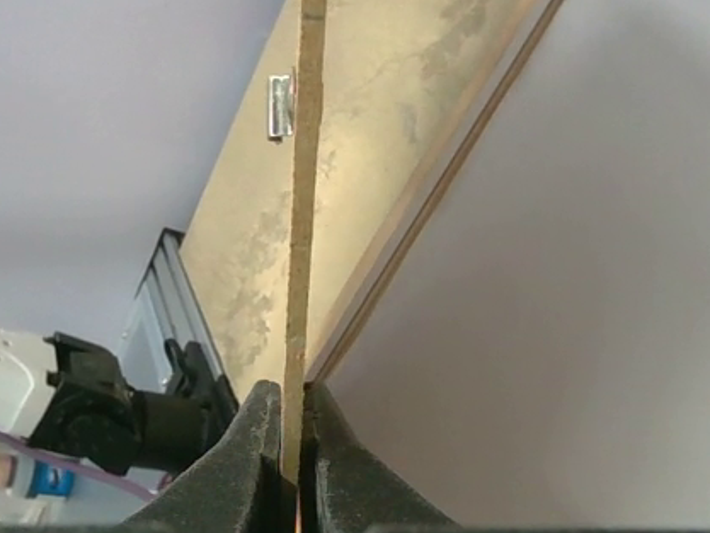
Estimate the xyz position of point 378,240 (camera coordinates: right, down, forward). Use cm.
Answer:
(1.4, -1.5, 47.4)

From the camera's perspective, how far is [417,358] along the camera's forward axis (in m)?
0.415

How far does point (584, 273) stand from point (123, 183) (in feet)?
1.852

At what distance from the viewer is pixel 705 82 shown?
31.1 cm

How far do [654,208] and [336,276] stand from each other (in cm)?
23.7

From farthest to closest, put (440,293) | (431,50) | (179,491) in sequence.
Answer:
1. (431,50)
2. (440,293)
3. (179,491)

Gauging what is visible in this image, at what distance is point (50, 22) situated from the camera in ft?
2.193

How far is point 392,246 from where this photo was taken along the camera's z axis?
1.513 feet

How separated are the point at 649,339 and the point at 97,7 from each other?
58.2 cm

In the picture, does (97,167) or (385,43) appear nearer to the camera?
(385,43)

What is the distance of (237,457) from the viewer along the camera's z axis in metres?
0.098

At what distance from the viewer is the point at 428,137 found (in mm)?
460

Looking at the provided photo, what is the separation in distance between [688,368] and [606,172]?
98 millimetres

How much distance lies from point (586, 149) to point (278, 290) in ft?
0.931

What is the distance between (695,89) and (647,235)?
0.202 feet

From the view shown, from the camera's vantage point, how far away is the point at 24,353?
0.501 meters

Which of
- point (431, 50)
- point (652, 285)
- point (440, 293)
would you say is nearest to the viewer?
point (652, 285)

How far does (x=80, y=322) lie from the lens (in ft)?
2.739

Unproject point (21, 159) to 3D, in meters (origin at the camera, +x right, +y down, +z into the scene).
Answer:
(-0.332, -0.107, 0.718)

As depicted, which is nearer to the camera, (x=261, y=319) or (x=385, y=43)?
(x=385, y=43)

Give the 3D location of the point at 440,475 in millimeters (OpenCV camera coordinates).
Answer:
(43, 107, 375)

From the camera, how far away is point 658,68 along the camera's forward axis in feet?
1.091

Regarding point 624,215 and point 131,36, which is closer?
point 624,215
